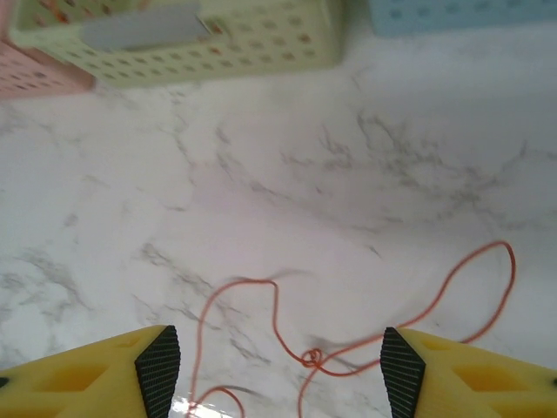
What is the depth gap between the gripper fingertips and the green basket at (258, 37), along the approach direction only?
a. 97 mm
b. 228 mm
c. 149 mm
c. 149 mm
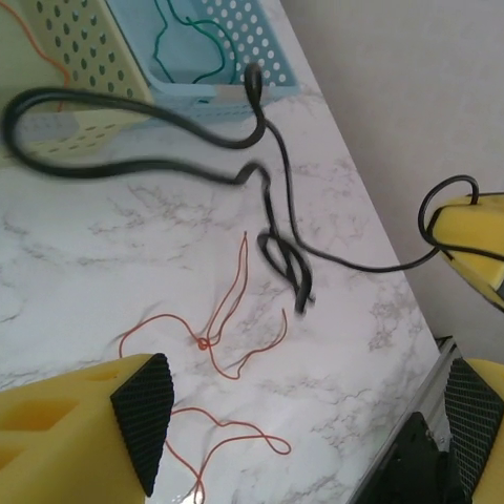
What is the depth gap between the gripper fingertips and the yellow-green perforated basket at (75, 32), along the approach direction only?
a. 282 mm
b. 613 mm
a. 282 mm
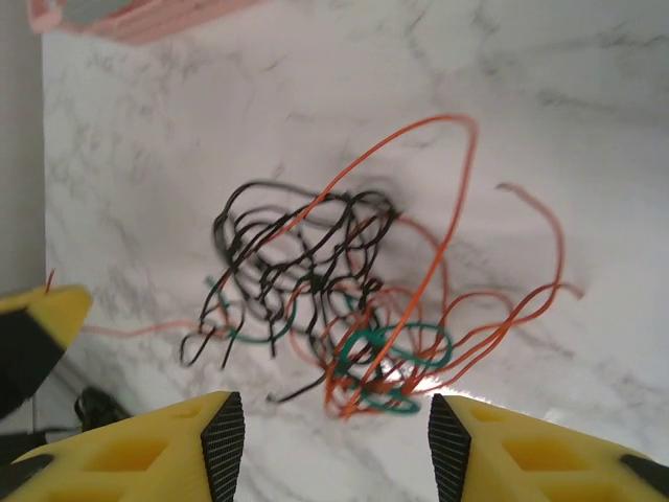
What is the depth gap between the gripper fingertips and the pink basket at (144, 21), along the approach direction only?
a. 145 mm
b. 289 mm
b. 289 mm
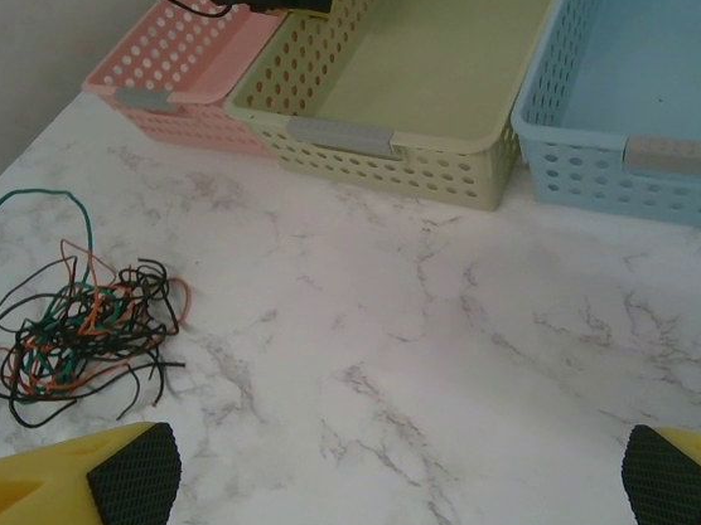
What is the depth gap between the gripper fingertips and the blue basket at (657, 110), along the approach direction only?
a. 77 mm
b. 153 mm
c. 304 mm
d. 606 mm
c. 304 mm
